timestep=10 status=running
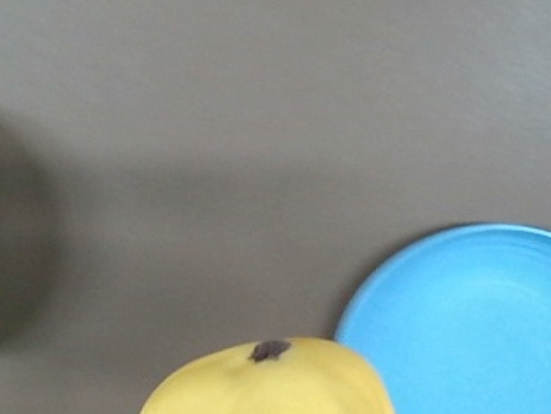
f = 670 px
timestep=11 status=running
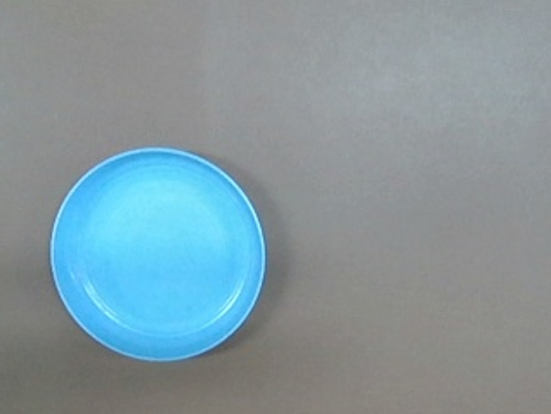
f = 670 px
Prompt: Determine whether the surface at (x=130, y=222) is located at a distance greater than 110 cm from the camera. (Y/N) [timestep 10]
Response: N

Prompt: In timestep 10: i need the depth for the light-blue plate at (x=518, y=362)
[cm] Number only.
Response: 40.8

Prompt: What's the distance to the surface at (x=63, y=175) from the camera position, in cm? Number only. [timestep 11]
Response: 64.4

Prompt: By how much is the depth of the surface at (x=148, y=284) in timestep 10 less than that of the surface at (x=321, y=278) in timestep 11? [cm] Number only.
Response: 18.2

